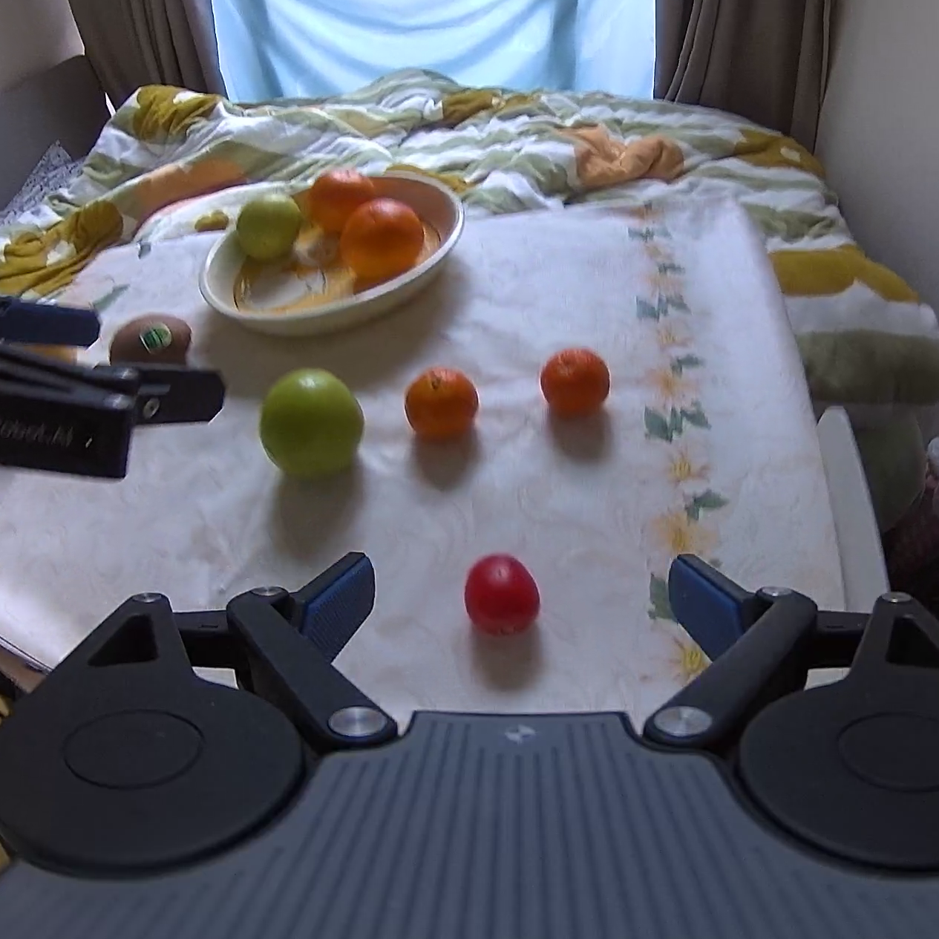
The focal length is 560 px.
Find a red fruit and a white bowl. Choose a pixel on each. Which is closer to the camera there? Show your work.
Red fruit: pixel (502, 594), depth ≈ 20.8 cm
White bowl: pixel (430, 268), depth ≈ 32.9 cm
Depths: 20.8 < 32.9
Closer: red fruit
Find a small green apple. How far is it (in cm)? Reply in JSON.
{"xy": [268, 225], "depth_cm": 36.3}
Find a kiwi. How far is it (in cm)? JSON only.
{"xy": [151, 338], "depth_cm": 29.9}
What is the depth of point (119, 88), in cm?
113.8
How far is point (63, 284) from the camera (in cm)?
76.6
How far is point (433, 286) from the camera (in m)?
0.367
